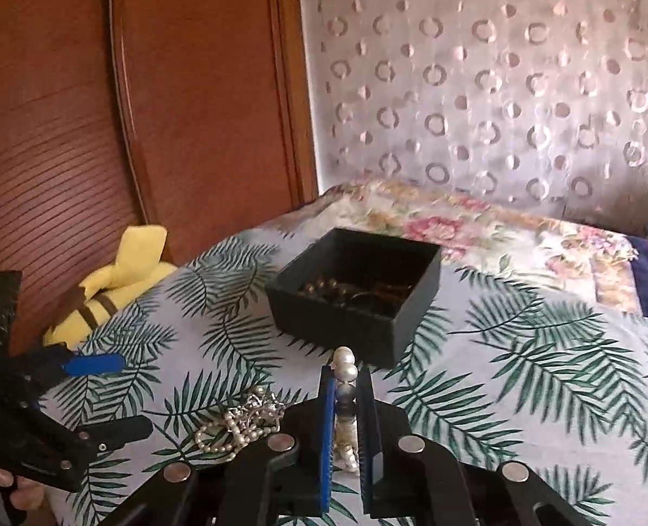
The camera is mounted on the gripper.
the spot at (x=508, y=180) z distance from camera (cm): 179.9
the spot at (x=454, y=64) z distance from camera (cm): 164.4
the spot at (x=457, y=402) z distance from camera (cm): 22.5
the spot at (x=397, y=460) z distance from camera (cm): 7.2
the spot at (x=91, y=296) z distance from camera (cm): 56.5
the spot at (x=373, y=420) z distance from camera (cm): 8.6
